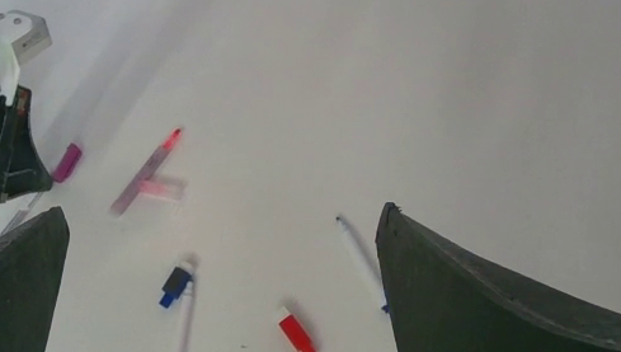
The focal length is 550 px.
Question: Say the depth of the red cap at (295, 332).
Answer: 0.41 meters

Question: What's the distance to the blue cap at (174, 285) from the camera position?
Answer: 0.43 meters

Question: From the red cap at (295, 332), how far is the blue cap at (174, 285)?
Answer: 0.10 meters

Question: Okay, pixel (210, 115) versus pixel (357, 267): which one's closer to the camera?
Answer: pixel (357, 267)

